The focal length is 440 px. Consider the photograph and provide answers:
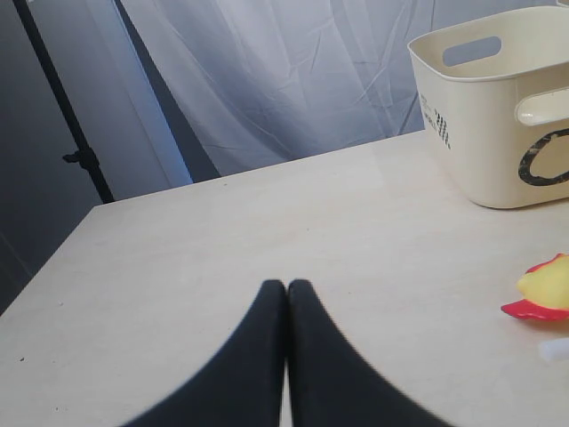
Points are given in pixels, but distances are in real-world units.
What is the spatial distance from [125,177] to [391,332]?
943 mm

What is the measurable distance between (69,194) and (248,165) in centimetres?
51.5

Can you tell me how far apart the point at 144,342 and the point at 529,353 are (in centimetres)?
32.9

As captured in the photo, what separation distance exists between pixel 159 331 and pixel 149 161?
73.7cm

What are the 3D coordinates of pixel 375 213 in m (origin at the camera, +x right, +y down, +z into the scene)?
(0.108, 0.023, 0.514)

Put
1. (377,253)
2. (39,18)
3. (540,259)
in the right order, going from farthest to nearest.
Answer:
(39,18) > (377,253) > (540,259)

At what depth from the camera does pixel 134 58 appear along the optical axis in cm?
94.8

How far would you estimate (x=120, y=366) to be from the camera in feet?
1.330

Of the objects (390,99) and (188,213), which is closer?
(188,213)

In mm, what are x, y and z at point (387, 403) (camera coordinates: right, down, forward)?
(15, 31, 64)

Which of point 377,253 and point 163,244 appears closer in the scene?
point 377,253

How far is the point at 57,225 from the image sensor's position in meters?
1.234

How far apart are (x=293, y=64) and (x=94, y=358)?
587mm

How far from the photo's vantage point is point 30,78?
100.3 cm

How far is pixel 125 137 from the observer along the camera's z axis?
3.532 ft

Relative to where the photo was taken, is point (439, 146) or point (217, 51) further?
point (217, 51)

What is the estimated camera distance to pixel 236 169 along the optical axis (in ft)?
3.390

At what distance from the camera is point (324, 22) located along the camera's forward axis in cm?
75.5

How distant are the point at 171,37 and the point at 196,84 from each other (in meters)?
0.100

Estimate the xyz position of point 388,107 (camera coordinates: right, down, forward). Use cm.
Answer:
(19.7, -16.2, 82.4)

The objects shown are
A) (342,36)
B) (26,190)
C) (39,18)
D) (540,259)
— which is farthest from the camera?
(26,190)

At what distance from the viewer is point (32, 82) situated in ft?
3.307

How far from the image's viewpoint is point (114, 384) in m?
0.389
